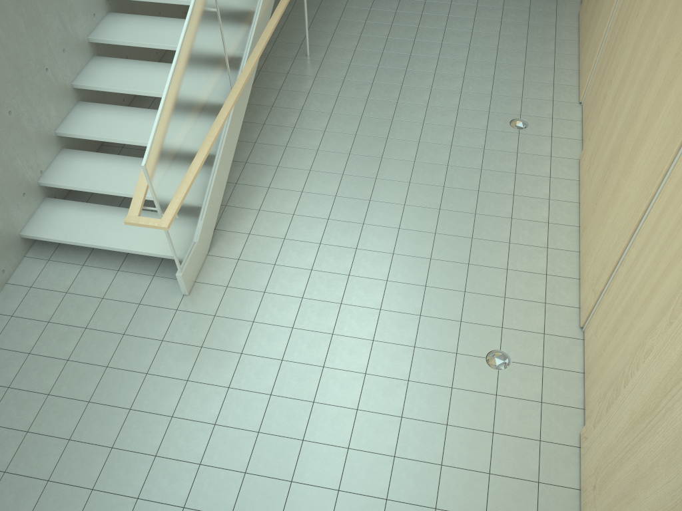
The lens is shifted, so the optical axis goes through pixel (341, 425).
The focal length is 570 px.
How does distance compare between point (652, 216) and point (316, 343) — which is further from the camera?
point (316, 343)

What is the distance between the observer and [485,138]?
18.6 ft

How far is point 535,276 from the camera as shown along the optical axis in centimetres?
471

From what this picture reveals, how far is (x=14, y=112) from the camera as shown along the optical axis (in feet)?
14.9

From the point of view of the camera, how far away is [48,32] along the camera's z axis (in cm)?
474

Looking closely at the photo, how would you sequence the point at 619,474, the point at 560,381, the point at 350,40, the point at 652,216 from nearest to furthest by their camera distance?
the point at 619,474 → the point at 652,216 → the point at 560,381 → the point at 350,40

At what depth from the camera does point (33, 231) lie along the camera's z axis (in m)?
4.83

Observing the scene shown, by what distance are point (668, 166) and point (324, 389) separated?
2.51 m

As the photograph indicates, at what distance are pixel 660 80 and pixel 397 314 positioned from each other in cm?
224

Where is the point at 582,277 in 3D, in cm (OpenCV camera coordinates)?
(196, -120, 461)

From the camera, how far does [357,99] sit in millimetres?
6055

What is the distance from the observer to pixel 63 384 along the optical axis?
13.9ft

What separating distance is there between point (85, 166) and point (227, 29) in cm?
168

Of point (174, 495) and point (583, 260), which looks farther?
point (583, 260)

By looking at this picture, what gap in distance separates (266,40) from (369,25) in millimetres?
2500

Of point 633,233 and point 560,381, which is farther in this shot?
point 560,381

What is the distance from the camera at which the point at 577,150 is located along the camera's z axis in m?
5.56

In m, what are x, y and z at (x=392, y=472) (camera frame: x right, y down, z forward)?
(0.35, 0.32, 3.82)

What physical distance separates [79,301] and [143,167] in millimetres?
1447

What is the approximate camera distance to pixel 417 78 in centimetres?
624

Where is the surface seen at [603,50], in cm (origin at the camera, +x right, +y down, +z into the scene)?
(251, -358, 542)

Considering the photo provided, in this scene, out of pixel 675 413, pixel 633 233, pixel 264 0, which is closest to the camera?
pixel 675 413

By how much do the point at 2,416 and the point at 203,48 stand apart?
10.1 ft
